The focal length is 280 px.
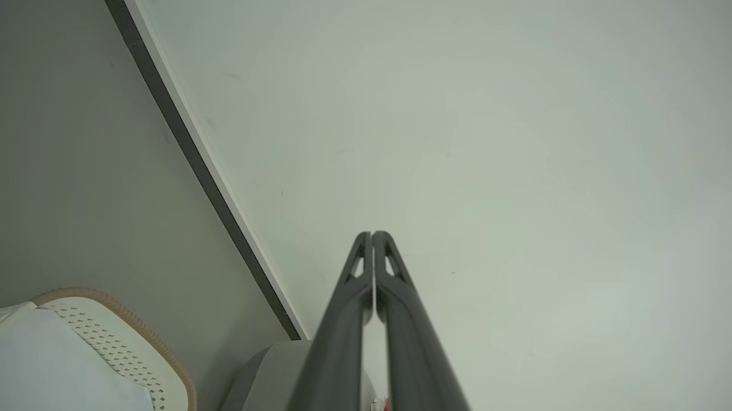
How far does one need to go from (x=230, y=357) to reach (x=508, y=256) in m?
0.774

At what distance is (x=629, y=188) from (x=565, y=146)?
200 millimetres

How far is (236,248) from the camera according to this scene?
0.795 m

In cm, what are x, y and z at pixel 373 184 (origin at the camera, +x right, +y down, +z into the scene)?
(1.6, -8.0, 66.7)

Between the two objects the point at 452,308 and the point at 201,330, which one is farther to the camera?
the point at 452,308

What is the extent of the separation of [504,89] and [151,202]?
75.0 centimetres

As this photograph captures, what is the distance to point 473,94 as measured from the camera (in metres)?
0.552

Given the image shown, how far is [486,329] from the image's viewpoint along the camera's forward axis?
886mm

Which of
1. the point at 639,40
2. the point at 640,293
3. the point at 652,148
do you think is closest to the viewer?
the point at 639,40

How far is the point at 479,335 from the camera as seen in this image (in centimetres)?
90.6

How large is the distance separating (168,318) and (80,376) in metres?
0.212

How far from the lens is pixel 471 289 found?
0.809 m

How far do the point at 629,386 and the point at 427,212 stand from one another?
1107mm

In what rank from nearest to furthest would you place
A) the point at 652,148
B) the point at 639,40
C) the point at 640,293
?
1. the point at 639,40
2. the point at 652,148
3. the point at 640,293

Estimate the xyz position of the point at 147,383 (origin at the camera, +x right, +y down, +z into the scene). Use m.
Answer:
(-0.340, 0.258, 0.415)

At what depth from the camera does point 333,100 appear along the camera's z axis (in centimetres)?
57.7

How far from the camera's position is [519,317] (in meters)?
0.848

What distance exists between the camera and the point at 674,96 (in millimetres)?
512

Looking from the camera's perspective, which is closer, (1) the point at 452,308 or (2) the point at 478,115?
(2) the point at 478,115

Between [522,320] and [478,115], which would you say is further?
[522,320]

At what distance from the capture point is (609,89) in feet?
1.712

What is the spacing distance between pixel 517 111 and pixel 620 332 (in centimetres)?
82.2

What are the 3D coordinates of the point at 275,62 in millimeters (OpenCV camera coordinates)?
(-182, -311, 548)
